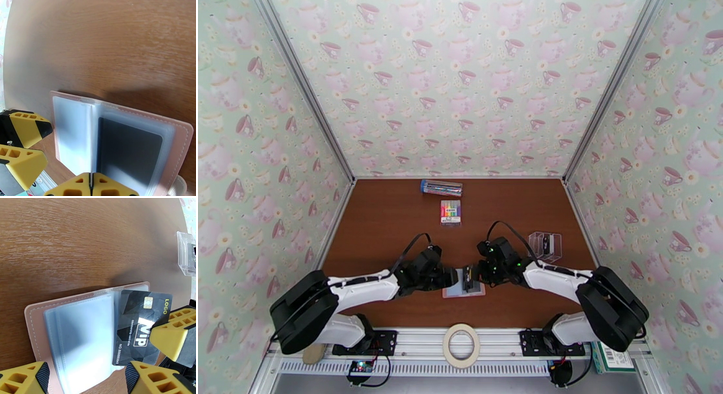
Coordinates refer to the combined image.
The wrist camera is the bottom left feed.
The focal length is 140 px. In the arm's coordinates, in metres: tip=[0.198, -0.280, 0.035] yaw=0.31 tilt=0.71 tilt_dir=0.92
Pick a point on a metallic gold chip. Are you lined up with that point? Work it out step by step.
Metallic gold chip: pixel (149, 303)
Spot straight below the gripper: (76, 354)
Error right in the image ≈ 0.059 m
Error up in the image ≈ 0.044 m
Image right, in the arm's axes = (cos(yaw), sin(yaw)) = (cos(0.31), sin(0.31)) = (0.952, 0.305)
Image up, in the arm's axes = (-sin(yaw), cos(yaw)) = (-0.305, 0.952)
Move = error right × image right + error up × image up = 0.059 × (0.952, 0.305) + 0.044 × (-0.305, 0.952) = (0.043, 0.060) m
New position = tip + move = (0.198, -0.280) + (0.043, 0.060) = (0.241, -0.220) m
Distance to move = √(0.043² + 0.060²) = 0.074 m
Lined up (within 0.02 m)? 0.074 ≥ 0.02, so no
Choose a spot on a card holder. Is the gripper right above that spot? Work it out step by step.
Card holder: pixel (34, 326)
Spot straight below the gripper: (76, 354)
Error right in the image ≈ -0.032 m
Error up in the image ≈ 0.030 m
Image right, in the arm's axes = (cos(yaw), sin(yaw)) = (cos(0.31), sin(0.31)) = (0.952, 0.305)
Image up, in the arm's axes = (-sin(yaw), cos(yaw)) = (-0.305, 0.952)
Move = error right × image right + error up × image up = -0.032 × (0.952, 0.305) + 0.030 × (-0.305, 0.952) = (-0.040, 0.019) m
New position = tip + move = (0.198, -0.280) + (-0.040, 0.019) = (0.158, -0.261) m
Distance to move = √((-0.040)² + 0.019²) = 0.044 m
Lined up (within 0.02 m)? 0.044 ≥ 0.02, so no
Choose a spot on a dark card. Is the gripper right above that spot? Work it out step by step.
Dark card: pixel (134, 326)
Spot straight below the gripper: (76, 354)
Error right in the image ≈ 0.053 m
Error up in the image ≈ 0.021 m
Image right, in the arm's axes = (cos(yaw), sin(yaw)) = (cos(0.31), sin(0.31)) = (0.952, 0.305)
Image up, in the arm's axes = (-sin(yaw), cos(yaw)) = (-0.305, 0.952)
Move = error right × image right + error up × image up = 0.053 × (0.952, 0.305) + 0.021 × (-0.305, 0.952) = (0.044, 0.036) m
New position = tip + move = (0.198, -0.280) + (0.044, 0.036) = (0.242, -0.244) m
Distance to move = √(0.044² + 0.036²) = 0.057 m
Lined up (within 0.02 m)? 0.057 ≥ 0.02, so no
